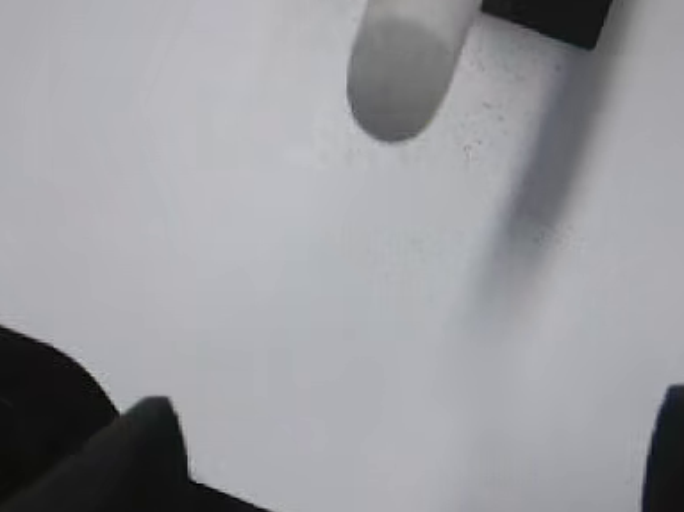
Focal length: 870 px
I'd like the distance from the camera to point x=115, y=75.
31.3 cm
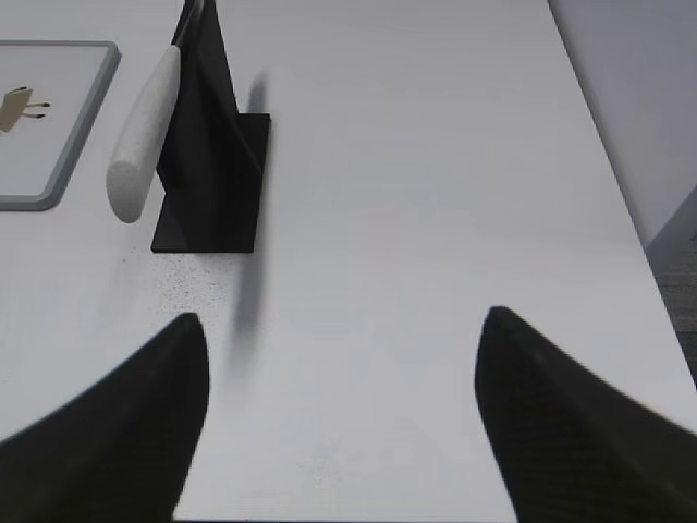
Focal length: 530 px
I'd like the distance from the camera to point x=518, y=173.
46.2 cm
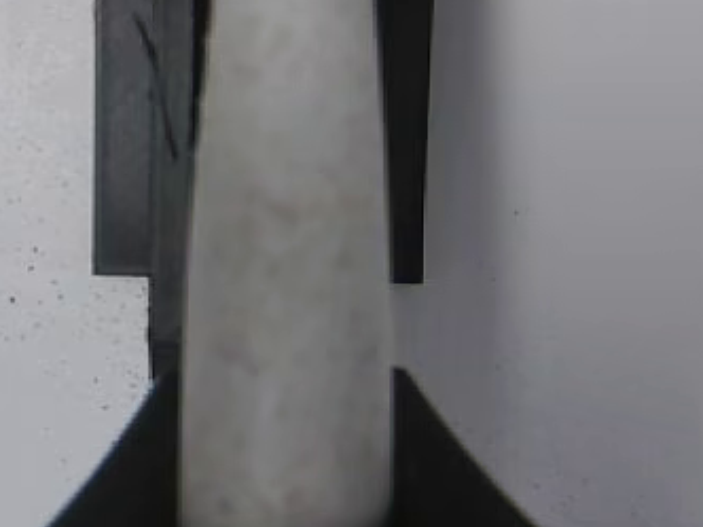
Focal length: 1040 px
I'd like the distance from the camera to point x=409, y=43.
24.2 cm
